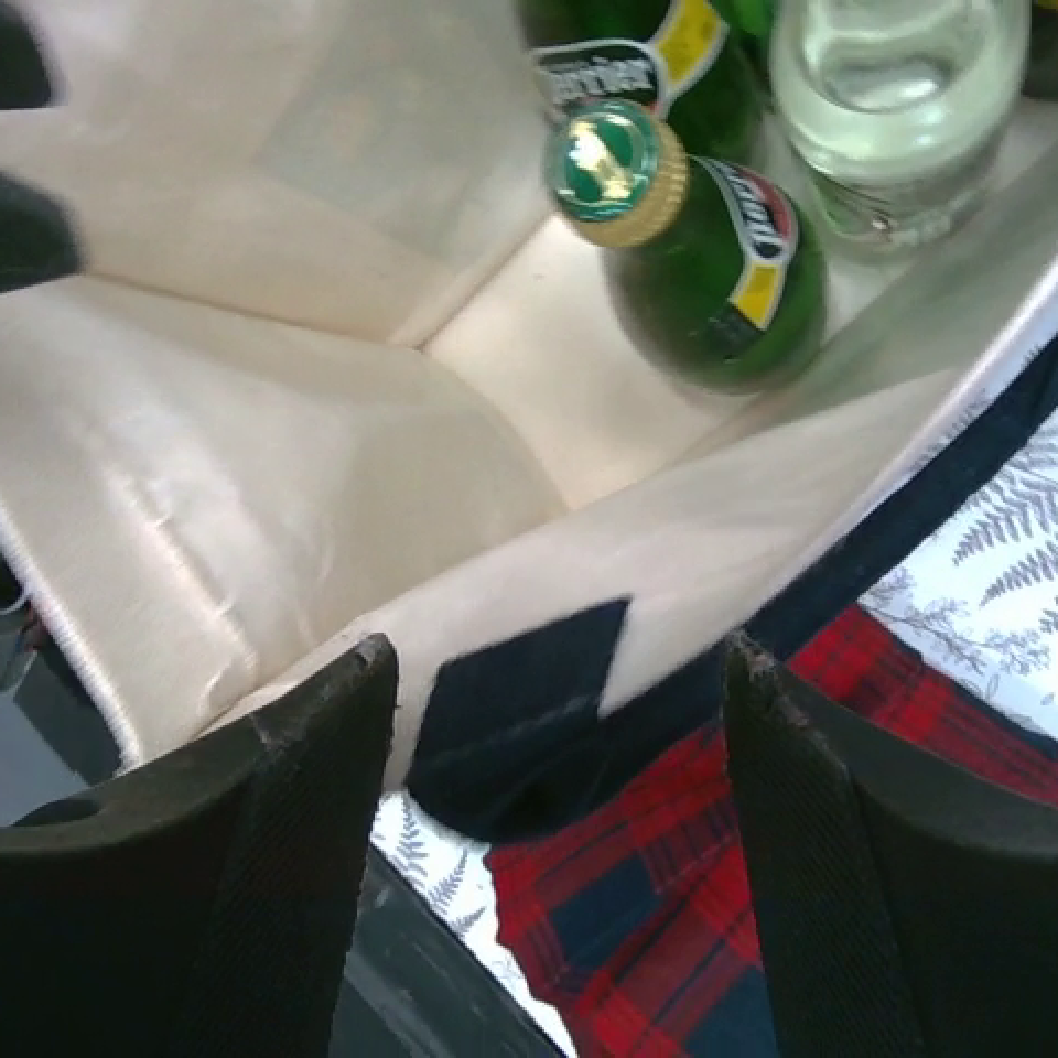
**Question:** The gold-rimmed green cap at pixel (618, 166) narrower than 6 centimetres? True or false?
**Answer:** True.

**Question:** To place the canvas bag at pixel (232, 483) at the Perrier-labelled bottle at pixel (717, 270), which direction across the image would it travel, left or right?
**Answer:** Right.

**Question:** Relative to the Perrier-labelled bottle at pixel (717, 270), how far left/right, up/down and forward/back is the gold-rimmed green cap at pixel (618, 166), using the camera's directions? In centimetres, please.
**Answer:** Left 2.8 centimetres, up 0.6 centimetres and back 4.7 centimetres.

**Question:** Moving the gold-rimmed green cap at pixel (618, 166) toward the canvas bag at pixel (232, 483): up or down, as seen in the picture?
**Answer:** Down.

